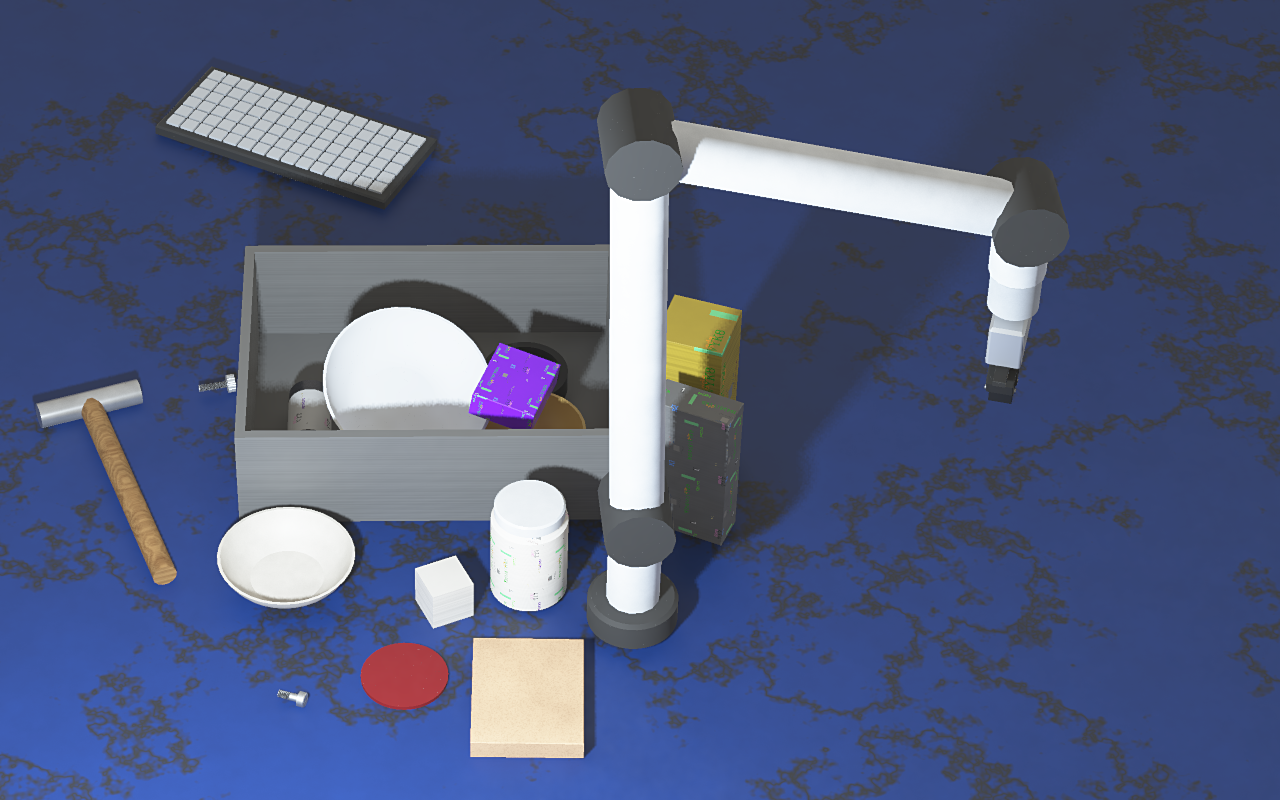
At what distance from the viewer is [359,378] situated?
3736 millimetres

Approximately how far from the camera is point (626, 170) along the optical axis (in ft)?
10.334

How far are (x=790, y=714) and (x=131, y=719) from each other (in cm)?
64.6

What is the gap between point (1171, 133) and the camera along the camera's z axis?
4209 mm

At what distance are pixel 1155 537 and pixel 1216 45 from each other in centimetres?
87.0

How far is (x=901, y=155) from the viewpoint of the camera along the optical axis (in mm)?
4161

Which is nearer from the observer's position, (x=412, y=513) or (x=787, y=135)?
(x=412, y=513)

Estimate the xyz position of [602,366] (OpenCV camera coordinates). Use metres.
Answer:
(-0.041, -0.036, 3.869)

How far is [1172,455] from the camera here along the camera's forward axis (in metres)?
3.800

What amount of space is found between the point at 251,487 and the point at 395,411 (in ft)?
0.603

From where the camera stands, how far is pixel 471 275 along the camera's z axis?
3.847 meters

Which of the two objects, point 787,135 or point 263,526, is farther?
point 787,135

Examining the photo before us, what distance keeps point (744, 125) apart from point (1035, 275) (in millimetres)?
945

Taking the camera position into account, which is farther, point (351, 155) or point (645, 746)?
point (351, 155)

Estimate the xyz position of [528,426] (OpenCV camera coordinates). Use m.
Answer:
(-0.115, 0.027, 3.684)

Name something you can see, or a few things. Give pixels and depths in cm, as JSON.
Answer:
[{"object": "bolt", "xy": [221, 385], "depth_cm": 381.5}]

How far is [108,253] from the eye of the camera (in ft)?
13.072

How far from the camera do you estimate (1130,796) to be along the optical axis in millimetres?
3444
